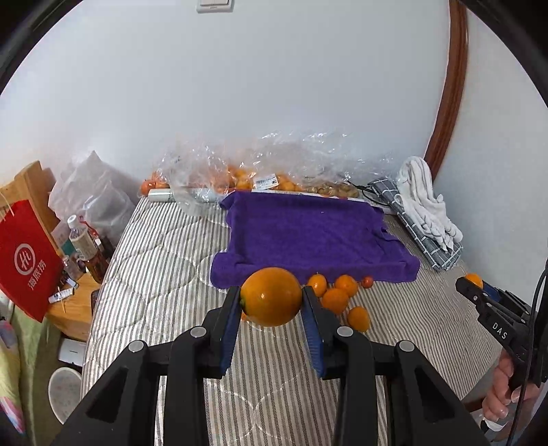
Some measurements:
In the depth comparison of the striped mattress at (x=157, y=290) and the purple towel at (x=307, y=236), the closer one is the striped mattress.
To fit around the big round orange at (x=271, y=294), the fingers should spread 3.2 centimeters.
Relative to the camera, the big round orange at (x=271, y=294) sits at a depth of 10.2 centimeters.
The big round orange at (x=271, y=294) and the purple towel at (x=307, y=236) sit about 32.6 centimeters from each other.
